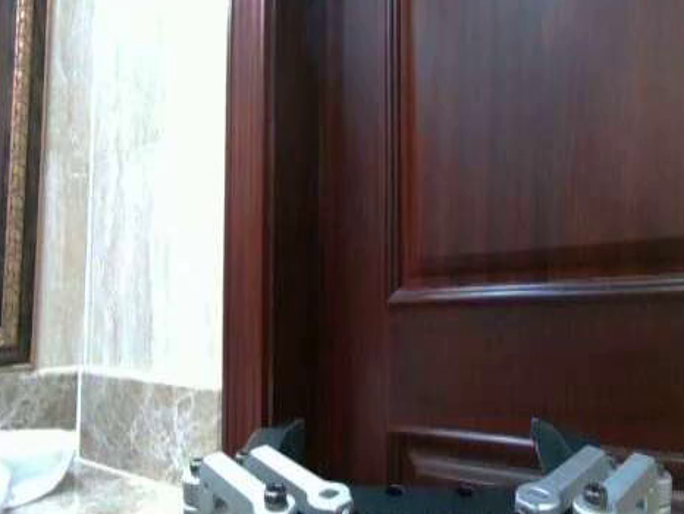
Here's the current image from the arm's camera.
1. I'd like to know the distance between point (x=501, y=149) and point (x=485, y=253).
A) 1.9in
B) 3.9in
B
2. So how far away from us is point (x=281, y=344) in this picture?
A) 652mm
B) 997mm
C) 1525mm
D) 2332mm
A
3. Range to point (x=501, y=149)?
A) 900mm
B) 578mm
B
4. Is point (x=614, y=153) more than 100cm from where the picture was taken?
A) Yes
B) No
B
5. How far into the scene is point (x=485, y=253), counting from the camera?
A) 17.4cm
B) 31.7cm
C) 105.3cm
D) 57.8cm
D
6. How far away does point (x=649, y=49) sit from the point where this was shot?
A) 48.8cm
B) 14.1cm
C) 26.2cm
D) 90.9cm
A
